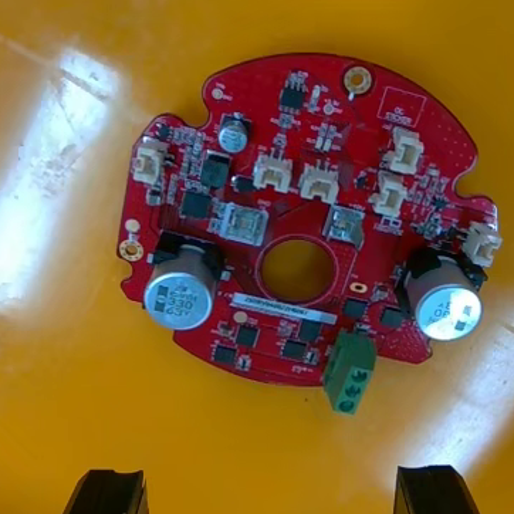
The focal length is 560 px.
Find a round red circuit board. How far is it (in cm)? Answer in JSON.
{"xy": [307, 230], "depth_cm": 13.9}
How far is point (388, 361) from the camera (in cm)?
16.2
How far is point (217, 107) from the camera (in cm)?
12.7
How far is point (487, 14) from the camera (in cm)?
13.6
